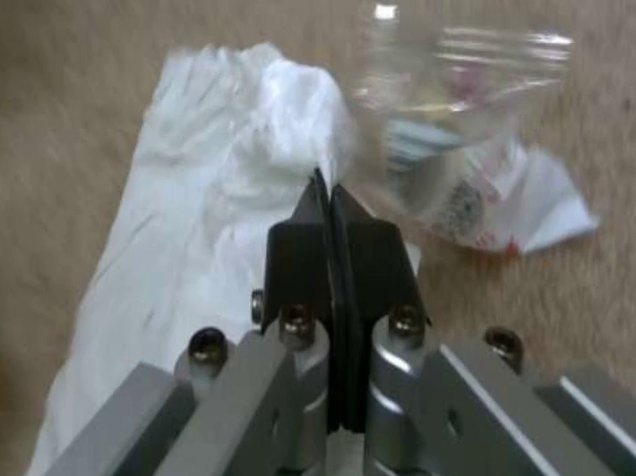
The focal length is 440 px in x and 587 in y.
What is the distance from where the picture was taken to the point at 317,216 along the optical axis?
127mm

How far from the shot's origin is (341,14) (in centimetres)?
22.5

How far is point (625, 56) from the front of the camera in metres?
0.226

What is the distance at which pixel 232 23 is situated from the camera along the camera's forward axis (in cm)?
21.9
